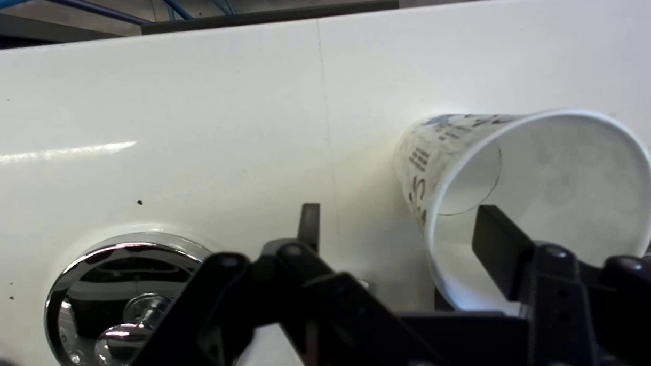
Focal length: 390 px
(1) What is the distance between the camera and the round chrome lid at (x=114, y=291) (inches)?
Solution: Around 9.9 in
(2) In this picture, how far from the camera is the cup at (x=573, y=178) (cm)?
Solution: Around 19.7 cm
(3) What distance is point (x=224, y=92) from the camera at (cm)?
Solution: Around 23.5 cm
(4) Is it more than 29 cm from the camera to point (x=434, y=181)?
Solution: No
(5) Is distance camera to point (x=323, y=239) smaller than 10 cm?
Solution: No
